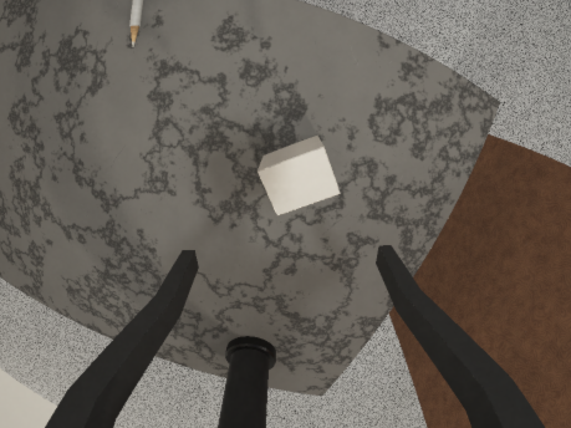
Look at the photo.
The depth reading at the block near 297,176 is 26.8 centimetres.
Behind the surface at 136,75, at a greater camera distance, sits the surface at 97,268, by 12.1 centimetres.
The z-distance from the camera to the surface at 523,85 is 93.3 centimetres.
